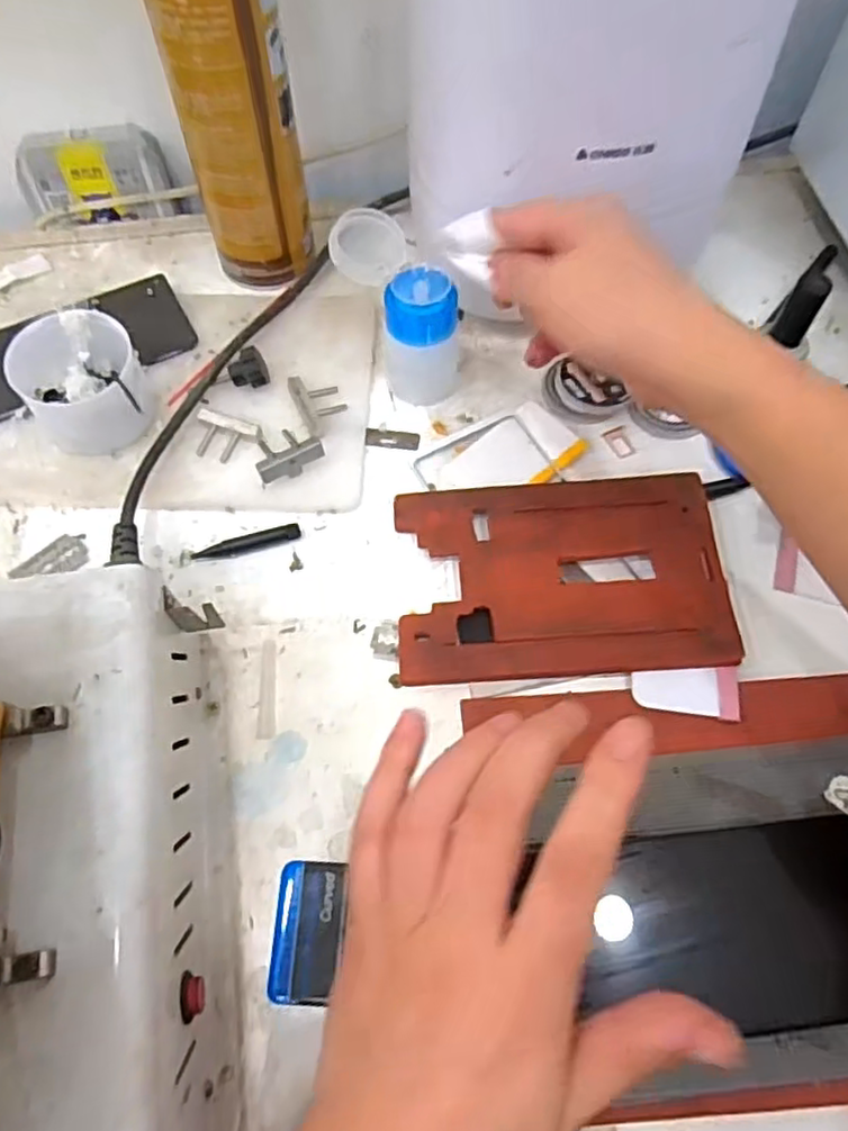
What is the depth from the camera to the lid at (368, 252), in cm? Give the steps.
Edges: (328, 247), (408, 247)
True span across the line of sight ~ 4.5 cm
Apparent span = 408 - 328 = 80 px
Focal length ~ 740 px
Depth = focal length * true span / apparent span = 740 * 4.5 / 80 = 41.6 cm
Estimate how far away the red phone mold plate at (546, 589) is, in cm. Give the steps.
Edges: (398, 623), (732, 603)
True span across the line of sight ~ 17.6 cm
Apparent span = sqrt((732 - 398)**2 + (623 - 603)**2) = 335 px
Depth = focal length * true span / apparent span = 740 * 17.6 / 335 = 38.9 cm
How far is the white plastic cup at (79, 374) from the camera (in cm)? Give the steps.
Edges: (7, 382), (149, 382)
True span across the line of sight ~ 8.0 cm
Apparent span = 149 - 7 = 142 px
Depth = focal length * true span / apparent span = 740 * 8.0 / 142 = 41.7 cm
